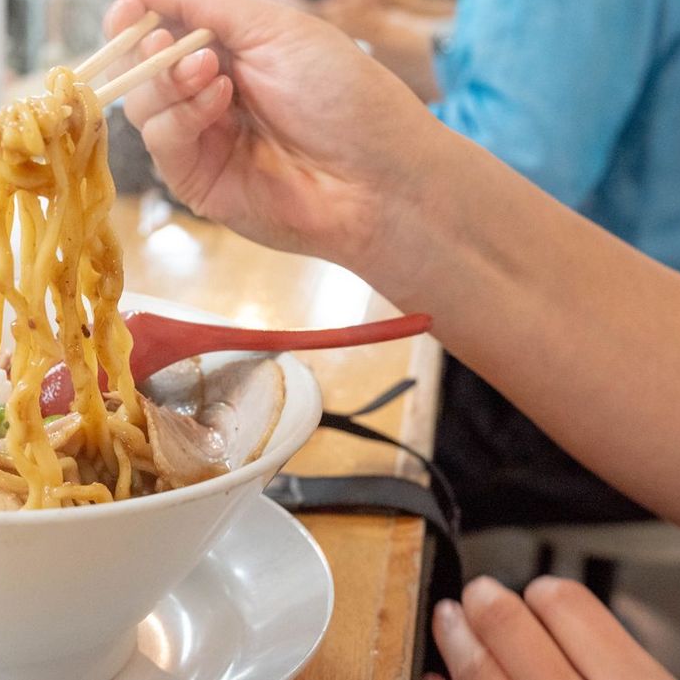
How far does the red plastic spoon at (214, 337) lie from the point of view of this shot in metres? No need to be exact.
Answer:
Approximately 0.51 m
